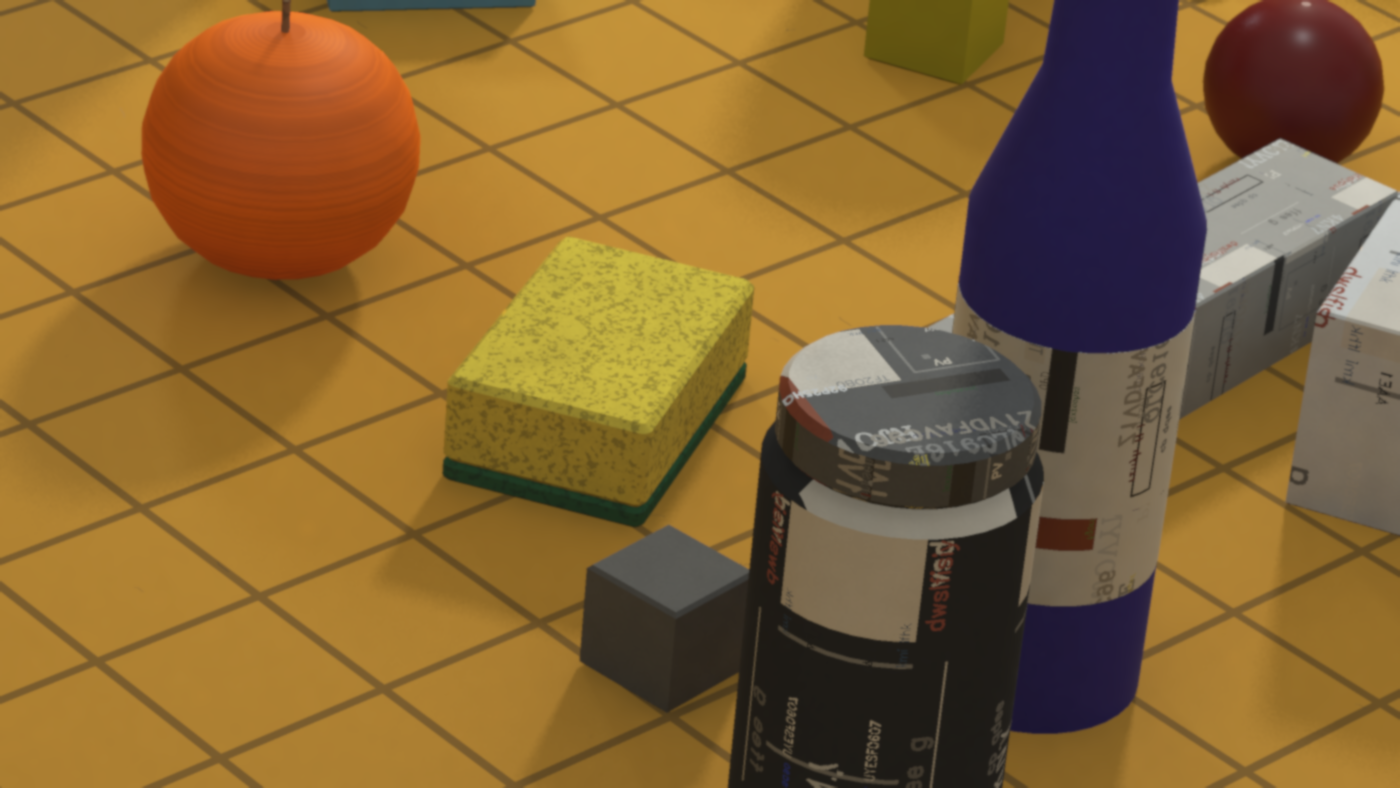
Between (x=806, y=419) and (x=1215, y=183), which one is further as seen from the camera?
(x=1215, y=183)

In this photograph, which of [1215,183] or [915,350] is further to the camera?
[1215,183]

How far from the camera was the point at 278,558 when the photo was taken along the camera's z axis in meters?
1.29

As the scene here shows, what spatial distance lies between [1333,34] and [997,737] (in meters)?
0.43

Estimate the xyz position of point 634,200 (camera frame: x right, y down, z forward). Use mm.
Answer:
(-20, -59, 1479)

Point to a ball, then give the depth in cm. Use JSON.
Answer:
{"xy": [1294, 79], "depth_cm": 149.0}

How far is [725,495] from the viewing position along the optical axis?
1338 millimetres

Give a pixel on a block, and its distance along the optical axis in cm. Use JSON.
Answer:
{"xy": [664, 617], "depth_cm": 123.2}

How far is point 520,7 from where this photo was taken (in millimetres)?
1585

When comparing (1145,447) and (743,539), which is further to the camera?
(743,539)

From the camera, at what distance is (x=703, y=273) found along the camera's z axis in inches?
54.23

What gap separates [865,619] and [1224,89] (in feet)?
1.48

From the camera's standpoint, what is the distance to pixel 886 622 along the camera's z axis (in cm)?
109.5

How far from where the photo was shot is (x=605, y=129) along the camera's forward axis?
1518 mm

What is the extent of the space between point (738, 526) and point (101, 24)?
0.34 meters

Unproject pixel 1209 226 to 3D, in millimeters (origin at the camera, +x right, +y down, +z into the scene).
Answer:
(149, -49, 1412)

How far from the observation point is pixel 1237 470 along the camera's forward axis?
1371 mm

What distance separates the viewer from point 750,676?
1129 mm

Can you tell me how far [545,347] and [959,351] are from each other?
0.24 m
